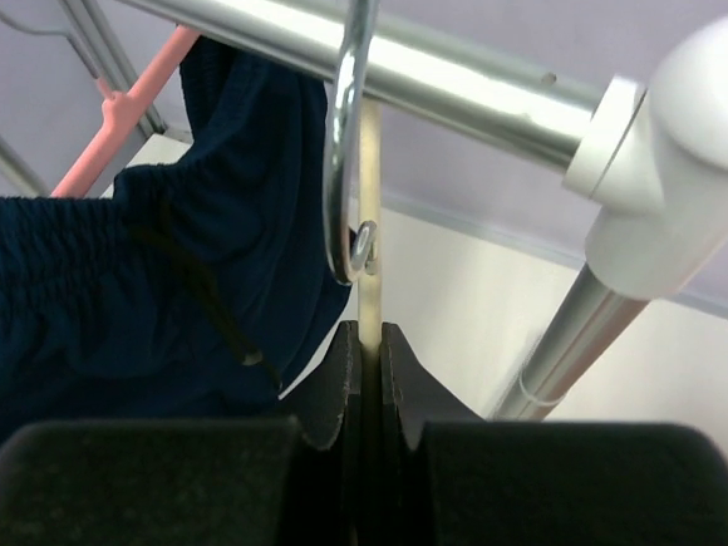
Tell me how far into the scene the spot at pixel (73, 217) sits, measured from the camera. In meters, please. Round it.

0.19 meters.

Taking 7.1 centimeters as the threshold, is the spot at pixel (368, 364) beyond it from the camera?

yep

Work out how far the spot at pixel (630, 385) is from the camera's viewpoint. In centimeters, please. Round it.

Roughly 55 centimeters.

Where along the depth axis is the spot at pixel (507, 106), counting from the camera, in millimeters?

It's 99 millimeters away.

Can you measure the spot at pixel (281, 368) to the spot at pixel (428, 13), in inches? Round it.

Around 14 inches.

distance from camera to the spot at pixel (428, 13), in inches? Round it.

Around 17 inches.

